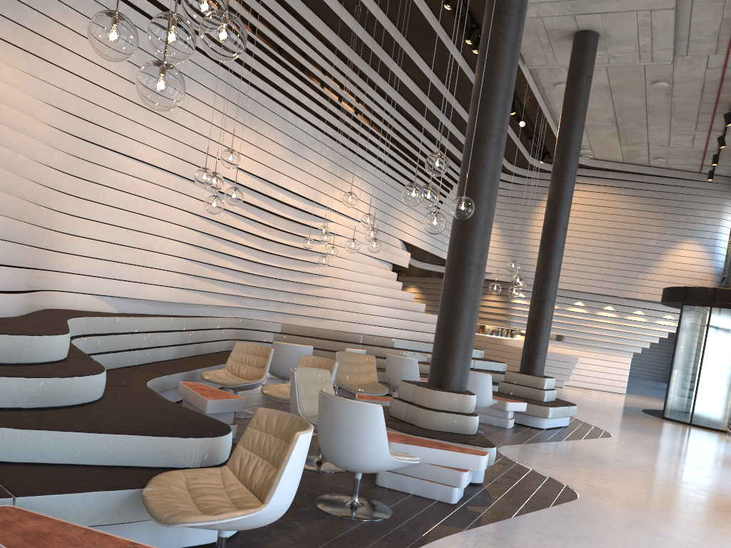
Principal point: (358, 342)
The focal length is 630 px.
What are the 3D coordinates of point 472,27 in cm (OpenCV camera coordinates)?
(180, -493, 986)

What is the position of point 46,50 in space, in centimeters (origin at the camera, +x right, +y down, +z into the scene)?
(-270, -253, 545)

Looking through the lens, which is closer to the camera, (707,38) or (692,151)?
(707,38)

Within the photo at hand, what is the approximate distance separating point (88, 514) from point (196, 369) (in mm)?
4584

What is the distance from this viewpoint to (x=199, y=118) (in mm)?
7243

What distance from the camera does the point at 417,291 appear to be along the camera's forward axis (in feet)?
69.9

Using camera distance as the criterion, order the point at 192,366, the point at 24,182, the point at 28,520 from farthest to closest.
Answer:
the point at 192,366, the point at 24,182, the point at 28,520

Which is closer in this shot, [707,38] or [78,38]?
[78,38]

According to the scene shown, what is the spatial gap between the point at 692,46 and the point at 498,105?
6232mm

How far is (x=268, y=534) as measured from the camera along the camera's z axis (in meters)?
3.55

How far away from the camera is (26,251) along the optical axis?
16.3 ft

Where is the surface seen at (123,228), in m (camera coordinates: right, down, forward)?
(-2.42, -1.17, 6.50)

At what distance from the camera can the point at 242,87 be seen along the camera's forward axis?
25.7 feet

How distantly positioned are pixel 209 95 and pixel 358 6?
305 centimetres

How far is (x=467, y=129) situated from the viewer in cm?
581

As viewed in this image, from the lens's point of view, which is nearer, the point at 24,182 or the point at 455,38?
the point at 24,182

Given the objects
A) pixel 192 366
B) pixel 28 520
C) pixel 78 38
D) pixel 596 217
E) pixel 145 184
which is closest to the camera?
pixel 28 520

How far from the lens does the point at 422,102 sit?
11998 mm

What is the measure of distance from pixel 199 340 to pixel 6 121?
156 inches

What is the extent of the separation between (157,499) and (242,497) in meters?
0.40

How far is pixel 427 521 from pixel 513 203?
581 inches

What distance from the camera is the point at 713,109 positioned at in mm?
12149

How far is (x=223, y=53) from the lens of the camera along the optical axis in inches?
87.4
